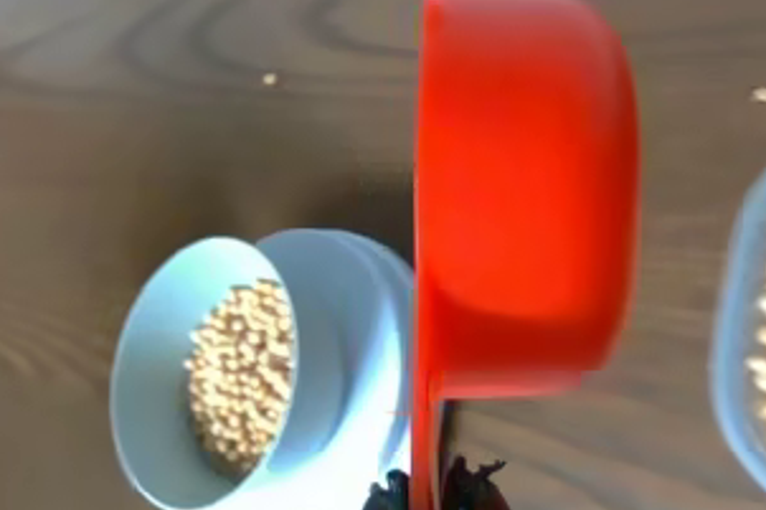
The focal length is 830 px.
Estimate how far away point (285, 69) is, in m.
0.502
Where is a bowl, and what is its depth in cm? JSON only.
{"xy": [168, 465], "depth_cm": 38.2}
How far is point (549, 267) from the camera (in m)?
0.103
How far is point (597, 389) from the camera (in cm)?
33.9
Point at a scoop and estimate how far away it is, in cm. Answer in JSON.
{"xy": [528, 107], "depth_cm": 10.3}
